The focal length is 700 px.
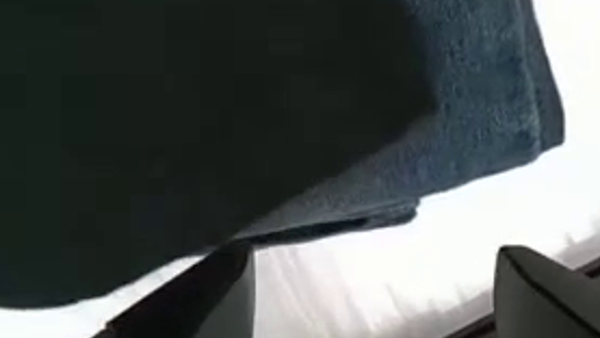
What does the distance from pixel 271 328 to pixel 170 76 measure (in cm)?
12.1

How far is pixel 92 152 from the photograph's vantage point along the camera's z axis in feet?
0.538

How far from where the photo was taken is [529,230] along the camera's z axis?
0.239 metres

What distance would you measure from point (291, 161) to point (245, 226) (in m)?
0.020

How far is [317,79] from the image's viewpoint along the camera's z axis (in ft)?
0.514

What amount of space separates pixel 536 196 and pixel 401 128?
0.098 meters

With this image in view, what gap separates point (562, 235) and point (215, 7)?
0.150m

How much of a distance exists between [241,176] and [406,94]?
4.3 cm

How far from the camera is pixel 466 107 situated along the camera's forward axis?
15.9 centimetres

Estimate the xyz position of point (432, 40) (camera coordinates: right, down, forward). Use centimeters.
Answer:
(2.9, -2.8, 15.3)

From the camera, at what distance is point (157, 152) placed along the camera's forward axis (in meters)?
0.164

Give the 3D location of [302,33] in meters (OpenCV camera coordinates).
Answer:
(0.001, -0.030, 0.154)

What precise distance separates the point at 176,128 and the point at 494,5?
76mm

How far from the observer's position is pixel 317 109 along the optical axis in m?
0.159

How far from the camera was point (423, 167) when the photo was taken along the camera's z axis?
0.537 ft

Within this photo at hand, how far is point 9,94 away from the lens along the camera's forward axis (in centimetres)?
16.1

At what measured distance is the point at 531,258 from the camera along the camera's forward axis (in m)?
0.098

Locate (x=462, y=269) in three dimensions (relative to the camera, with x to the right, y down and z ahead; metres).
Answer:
(0.056, 0.035, 0.242)
